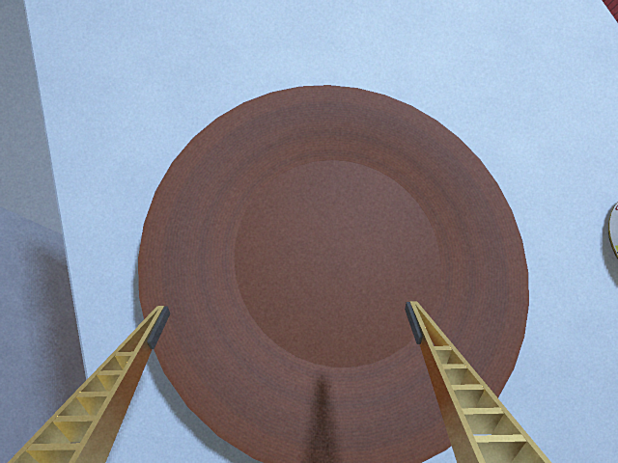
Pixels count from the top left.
lateral correction for the plate at pixel (328, 275) = right
lateral correction for the point at (335, 195) = right
lateral correction for the point at (462, 220) = right
